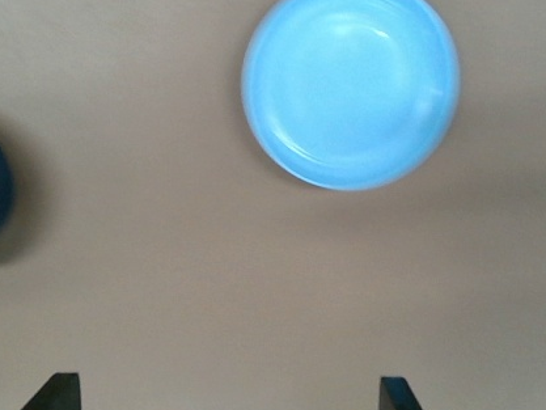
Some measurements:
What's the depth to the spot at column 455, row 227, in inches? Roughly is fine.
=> about 22 in
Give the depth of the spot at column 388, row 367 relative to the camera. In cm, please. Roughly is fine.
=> about 60 cm
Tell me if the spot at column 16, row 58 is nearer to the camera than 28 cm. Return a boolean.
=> false
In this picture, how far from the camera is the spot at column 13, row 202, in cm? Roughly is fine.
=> about 54 cm
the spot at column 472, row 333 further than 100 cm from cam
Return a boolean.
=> false
